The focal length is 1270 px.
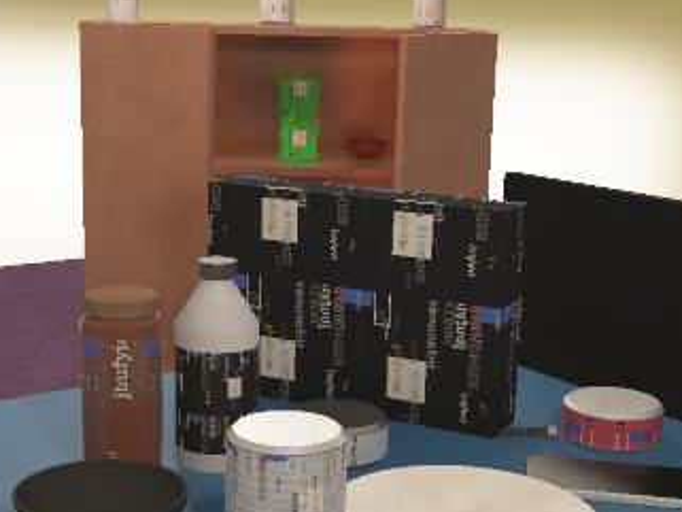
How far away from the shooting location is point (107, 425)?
926 mm

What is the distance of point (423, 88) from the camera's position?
223.9 cm

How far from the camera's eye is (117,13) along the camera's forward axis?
248.8cm

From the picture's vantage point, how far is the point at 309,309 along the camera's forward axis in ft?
3.753

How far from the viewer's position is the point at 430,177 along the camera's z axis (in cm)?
230.7

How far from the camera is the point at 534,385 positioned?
4.083 feet

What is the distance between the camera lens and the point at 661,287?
52.05 inches

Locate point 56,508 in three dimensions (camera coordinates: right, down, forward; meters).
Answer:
(-0.200, 0.177, 0.880)

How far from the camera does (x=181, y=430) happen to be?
3.260 ft

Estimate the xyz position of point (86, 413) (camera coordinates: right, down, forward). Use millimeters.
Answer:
(-190, 117, 936)

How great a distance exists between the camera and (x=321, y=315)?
44.85 inches
